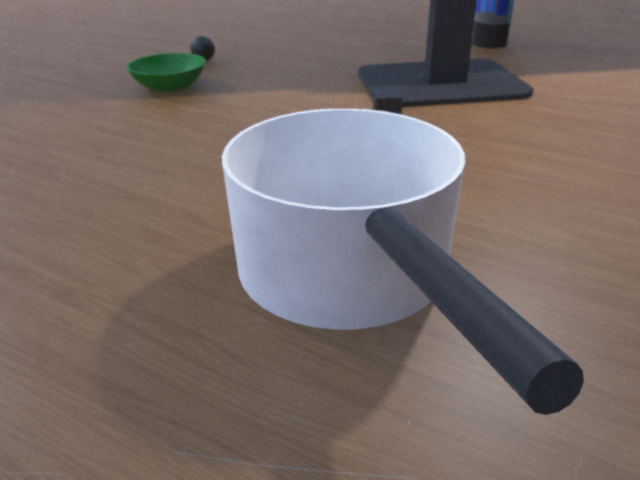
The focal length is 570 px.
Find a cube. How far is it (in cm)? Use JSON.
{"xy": [388, 101], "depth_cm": 69.1}
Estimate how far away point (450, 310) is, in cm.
24.1
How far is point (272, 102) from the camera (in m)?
0.775
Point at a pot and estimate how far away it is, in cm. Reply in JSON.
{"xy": [341, 252], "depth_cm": 35.4}
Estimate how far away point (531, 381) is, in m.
0.189
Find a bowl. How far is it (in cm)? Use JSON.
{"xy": [164, 67], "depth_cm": 86.5}
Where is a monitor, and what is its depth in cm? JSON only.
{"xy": [447, 65], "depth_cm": 78.5}
